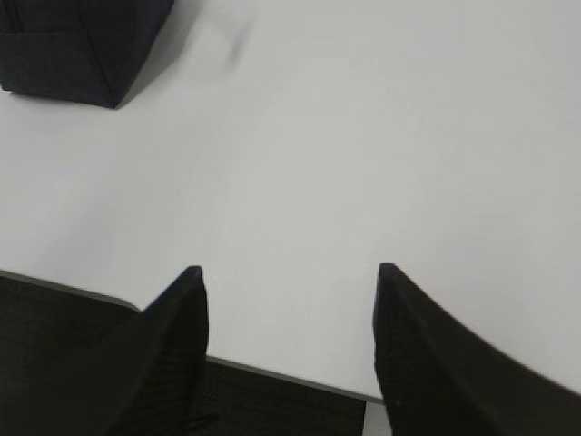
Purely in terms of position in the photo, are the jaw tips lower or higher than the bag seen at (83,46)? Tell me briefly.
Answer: In the photo, the jaw tips appear lower than the bag seen at (83,46).
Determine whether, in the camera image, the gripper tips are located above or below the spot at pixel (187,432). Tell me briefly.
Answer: The gripper tips appear above the spot at pixel (187,432) in the camera image.
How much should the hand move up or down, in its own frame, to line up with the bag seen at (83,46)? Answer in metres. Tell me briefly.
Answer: Nudge it 0.03 metres up.
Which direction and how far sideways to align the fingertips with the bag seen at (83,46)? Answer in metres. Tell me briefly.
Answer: I'd say 0.17 metres to the left.
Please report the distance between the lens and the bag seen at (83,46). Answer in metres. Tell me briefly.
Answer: About 0.39 metres.
